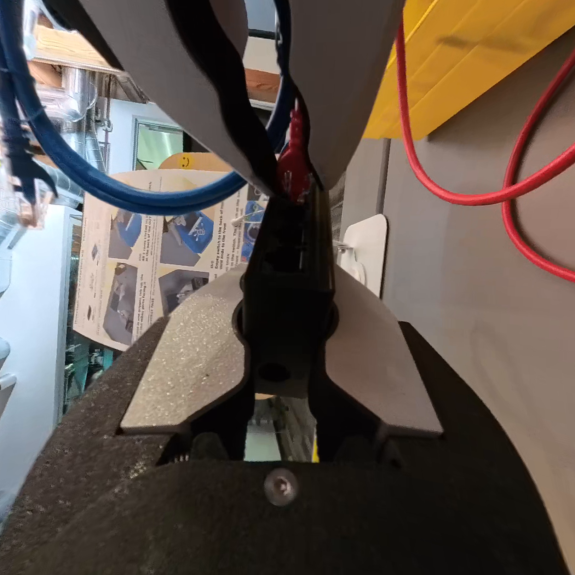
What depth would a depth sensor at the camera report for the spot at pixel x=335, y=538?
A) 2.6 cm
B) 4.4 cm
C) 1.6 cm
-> B
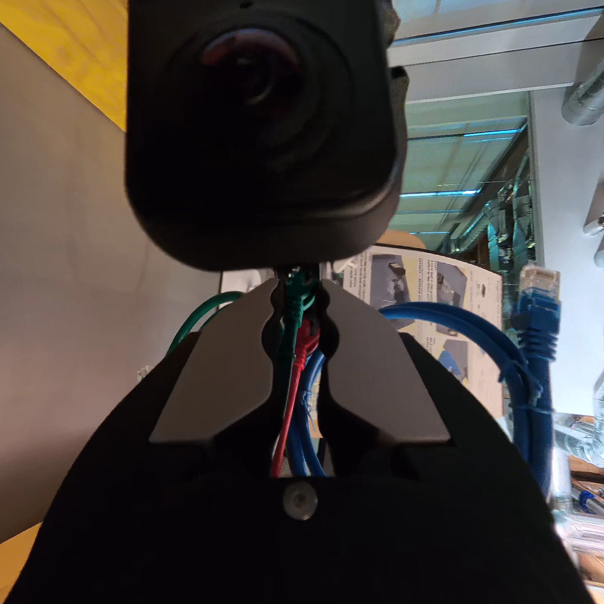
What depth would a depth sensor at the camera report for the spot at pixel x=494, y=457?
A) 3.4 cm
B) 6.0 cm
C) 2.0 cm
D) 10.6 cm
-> B
